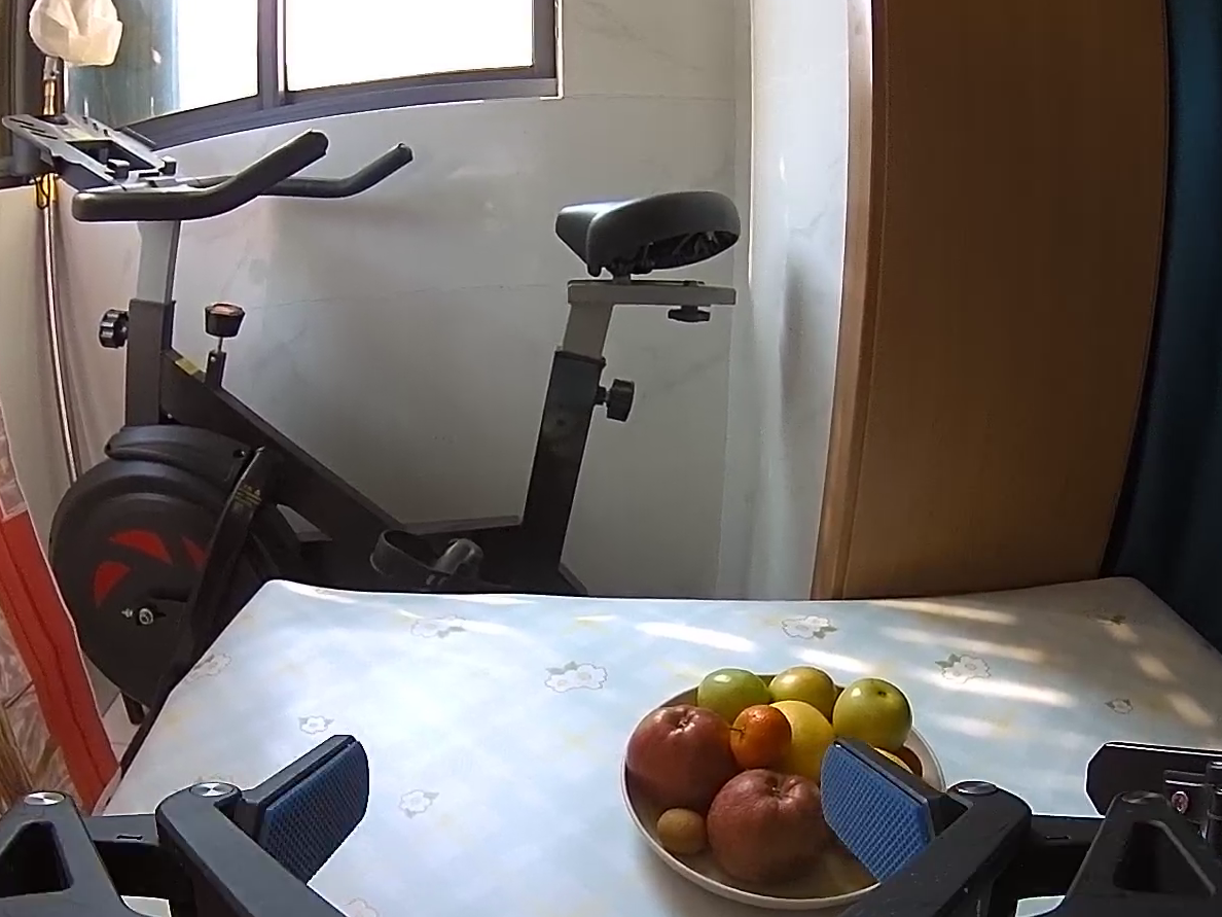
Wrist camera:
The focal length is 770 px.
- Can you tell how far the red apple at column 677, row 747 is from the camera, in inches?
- The red apple at column 677, row 747 sits about 16 in away.
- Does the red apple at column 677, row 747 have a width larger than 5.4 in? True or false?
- false
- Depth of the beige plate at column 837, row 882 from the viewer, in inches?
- Around 15 in.
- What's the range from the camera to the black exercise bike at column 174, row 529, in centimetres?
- 93 cm or so.
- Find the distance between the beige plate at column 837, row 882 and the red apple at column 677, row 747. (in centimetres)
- Around 12 cm, point to point.
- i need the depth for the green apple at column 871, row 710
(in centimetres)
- The depth is 41 cm.
